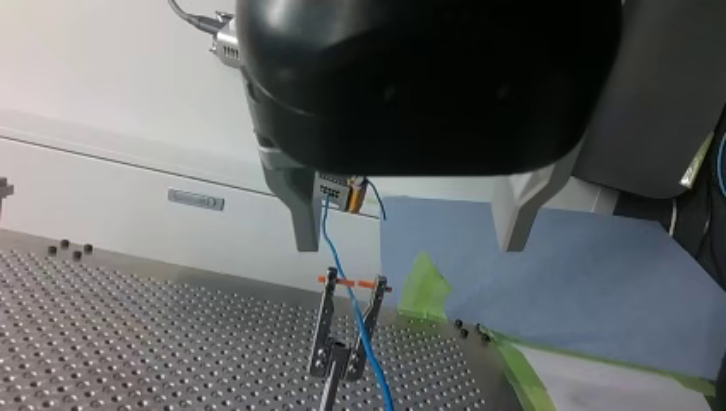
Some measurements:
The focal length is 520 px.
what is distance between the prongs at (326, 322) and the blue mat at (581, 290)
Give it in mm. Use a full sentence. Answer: Between the prongs at (326, 322) and the blue mat at (581, 290), the distance is 760 mm.
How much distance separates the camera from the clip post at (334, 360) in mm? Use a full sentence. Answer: From the viewpoint of this photo, the clip post at (334, 360) is 300 mm away.
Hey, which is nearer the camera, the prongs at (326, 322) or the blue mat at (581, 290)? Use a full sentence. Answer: Between the prongs at (326, 322) and the blue mat at (581, 290), the one closer to the camera is the prongs.
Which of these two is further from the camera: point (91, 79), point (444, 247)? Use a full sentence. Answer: Ranking point (91, 79) and point (444, 247) by depth, the farther comes out as point (91, 79).
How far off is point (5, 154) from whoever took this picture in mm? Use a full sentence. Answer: Seen from the camera, point (5, 154) lies at a depth of 1087 mm.
